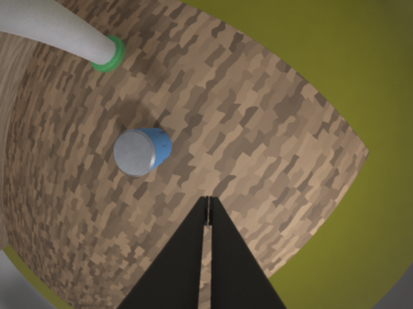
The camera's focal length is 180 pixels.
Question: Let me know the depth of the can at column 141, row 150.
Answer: 248 millimetres.

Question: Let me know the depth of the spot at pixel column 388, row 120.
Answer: 908 millimetres.

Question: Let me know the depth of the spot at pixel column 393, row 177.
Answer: 981 millimetres.

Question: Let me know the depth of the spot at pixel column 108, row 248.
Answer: 414 millimetres.

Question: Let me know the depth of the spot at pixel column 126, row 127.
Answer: 354 millimetres.

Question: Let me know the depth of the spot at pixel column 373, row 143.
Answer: 952 millimetres.

